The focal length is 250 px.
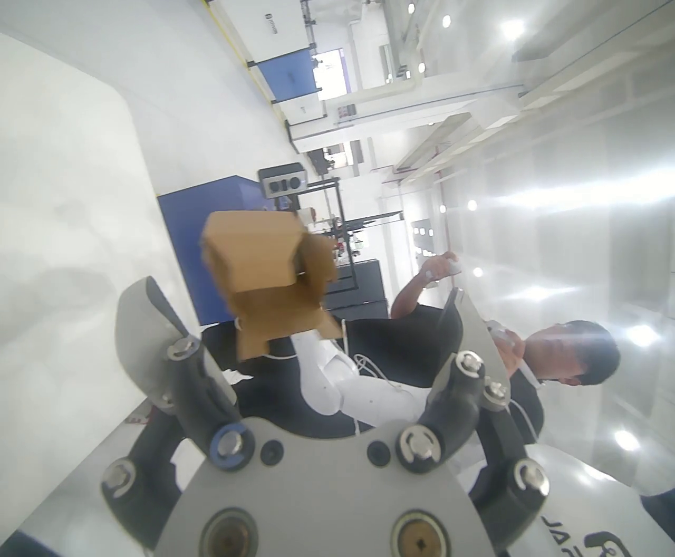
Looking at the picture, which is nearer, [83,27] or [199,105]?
[83,27]

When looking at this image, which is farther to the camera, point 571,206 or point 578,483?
point 571,206

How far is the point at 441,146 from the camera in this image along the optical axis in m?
6.423

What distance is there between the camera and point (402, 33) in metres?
4.717

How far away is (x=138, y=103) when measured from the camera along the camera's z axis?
1475mm

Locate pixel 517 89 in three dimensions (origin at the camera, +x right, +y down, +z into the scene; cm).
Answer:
(345.8, -345.3, 430.3)

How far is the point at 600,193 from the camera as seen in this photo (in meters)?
3.583

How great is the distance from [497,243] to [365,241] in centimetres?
306.1

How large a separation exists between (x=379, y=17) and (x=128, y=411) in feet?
24.480

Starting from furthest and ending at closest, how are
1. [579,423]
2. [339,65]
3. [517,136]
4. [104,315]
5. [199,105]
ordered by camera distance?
[339,65], [517,136], [579,423], [199,105], [104,315]

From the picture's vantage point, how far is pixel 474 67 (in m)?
4.453

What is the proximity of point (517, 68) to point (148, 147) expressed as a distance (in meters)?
6.086

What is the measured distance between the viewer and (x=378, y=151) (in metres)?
6.890

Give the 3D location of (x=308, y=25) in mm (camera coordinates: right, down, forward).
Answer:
(-273, -3517, 3315)

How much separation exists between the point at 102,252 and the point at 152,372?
47.2cm

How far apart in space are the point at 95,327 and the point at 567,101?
6.263 metres

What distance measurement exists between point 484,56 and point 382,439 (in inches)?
253.99

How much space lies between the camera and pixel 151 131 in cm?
155.3

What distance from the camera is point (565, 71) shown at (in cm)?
352.3

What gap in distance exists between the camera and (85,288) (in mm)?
370

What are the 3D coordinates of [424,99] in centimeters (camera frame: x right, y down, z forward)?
(194.0, -360.0, 493.2)

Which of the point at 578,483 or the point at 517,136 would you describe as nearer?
the point at 578,483

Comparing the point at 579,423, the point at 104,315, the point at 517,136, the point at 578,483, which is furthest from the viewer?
the point at 517,136
